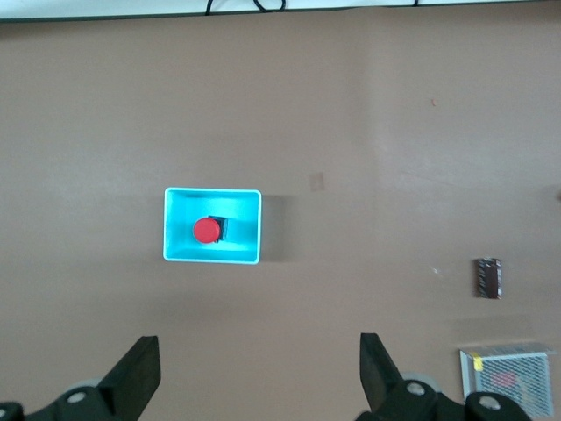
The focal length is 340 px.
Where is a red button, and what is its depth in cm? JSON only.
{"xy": [207, 228], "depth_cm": 49.2}
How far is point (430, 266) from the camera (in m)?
0.554
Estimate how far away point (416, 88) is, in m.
0.550
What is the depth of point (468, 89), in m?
0.546
